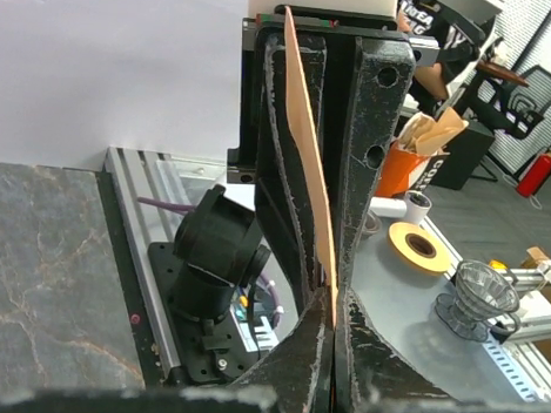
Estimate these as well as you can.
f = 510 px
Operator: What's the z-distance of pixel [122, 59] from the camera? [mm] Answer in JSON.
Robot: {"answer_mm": 691}
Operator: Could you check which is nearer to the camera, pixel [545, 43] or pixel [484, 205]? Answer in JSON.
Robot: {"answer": "pixel [484, 205]"}
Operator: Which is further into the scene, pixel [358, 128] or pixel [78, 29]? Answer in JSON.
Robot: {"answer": "pixel [78, 29]"}
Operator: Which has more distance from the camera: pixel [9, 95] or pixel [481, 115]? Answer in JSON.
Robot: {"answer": "pixel [481, 115]"}
